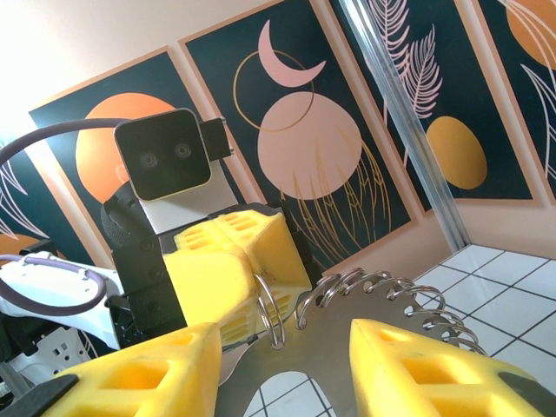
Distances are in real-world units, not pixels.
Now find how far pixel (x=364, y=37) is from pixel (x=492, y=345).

About 68.9 cm, straight-line.

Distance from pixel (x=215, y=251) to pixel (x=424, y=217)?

Roughly 86.1 cm.

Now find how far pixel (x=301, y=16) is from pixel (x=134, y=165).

It comes to 76.0 cm.

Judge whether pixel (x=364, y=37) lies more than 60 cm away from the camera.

Yep.

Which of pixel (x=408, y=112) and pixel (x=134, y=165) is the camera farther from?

Pixel (x=408, y=112) is farther.

